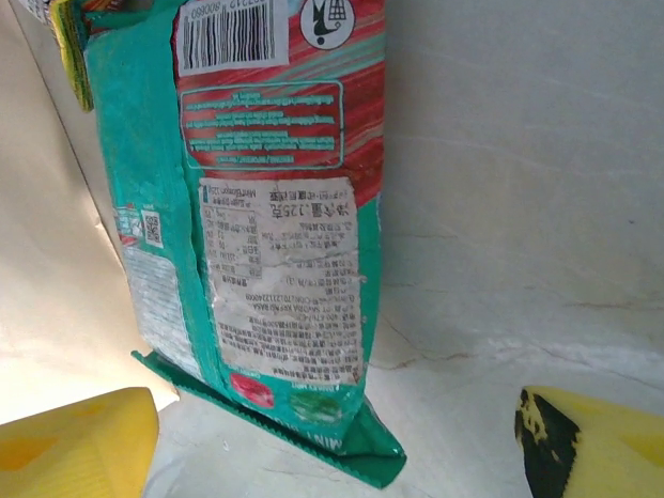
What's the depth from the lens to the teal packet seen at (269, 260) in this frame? 11.0 centimetres from the camera.
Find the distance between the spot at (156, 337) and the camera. 16.3 centimetres or so.
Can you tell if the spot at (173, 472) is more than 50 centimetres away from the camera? no
